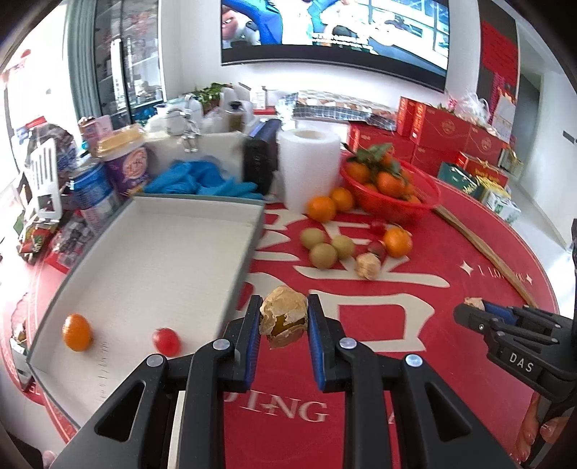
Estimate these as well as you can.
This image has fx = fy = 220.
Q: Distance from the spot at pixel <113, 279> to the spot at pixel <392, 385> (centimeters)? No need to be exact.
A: 28 cm
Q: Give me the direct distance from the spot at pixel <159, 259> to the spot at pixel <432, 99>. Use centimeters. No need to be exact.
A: 217 cm
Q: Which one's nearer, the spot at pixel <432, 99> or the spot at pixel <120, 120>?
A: The spot at pixel <432, 99>
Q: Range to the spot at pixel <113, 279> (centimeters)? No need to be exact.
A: 20 cm
